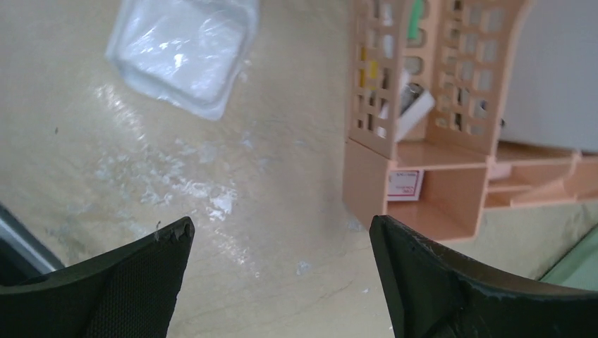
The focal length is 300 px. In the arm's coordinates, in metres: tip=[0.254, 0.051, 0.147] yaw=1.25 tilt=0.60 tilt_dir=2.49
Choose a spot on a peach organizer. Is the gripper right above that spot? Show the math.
Peach organizer: pixel (458, 58)
Going straight down, the gripper lands at: (261, 160)
Error right in the picture ≈ 0.158 m
Error up in the picture ≈ 0.089 m
Picture right, in the arm's axes = (cos(yaw), sin(yaw)) = (cos(1.25), sin(1.25)) = (0.315, 0.949)
Picture up, in the arm's axes = (-sin(yaw), cos(yaw)) = (-0.949, 0.315)
Move = error right × picture right + error up × picture up = 0.158 × (0.315, 0.949) + 0.089 × (-0.949, 0.315) = (-0.035, 0.178) m
Goal = tip + move = (0.254, 0.051) + (-0.035, 0.178) = (0.219, 0.229) m
Distance to move = √((-0.035)² + 0.178²) = 0.181 m
Lined up (within 0.02 m)? 0.181 ≥ 0.02, so no
